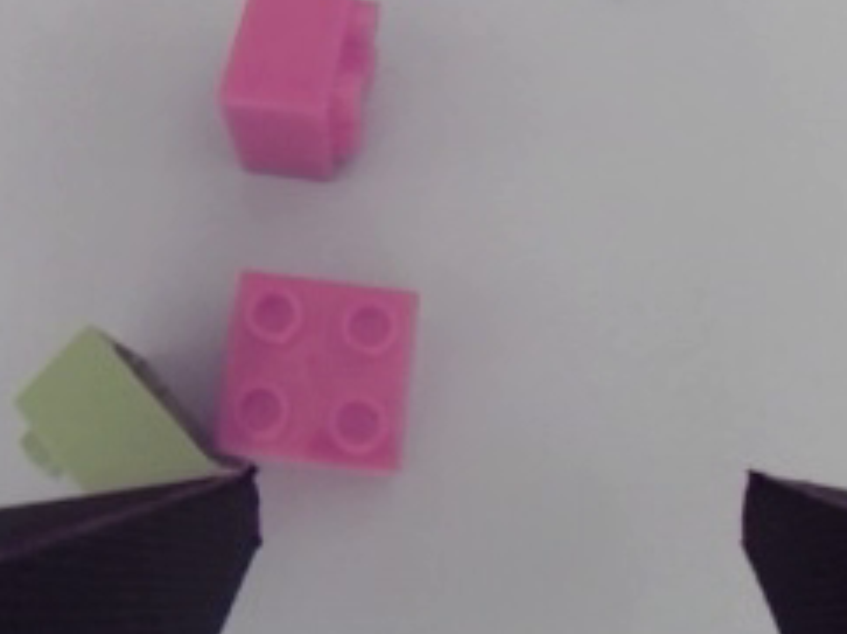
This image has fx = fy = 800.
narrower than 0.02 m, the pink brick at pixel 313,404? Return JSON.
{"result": false}
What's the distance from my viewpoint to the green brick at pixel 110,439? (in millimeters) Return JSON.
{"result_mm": 109}
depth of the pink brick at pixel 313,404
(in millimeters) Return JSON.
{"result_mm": 127}
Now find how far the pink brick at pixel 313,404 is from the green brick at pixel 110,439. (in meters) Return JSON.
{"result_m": 0.034}
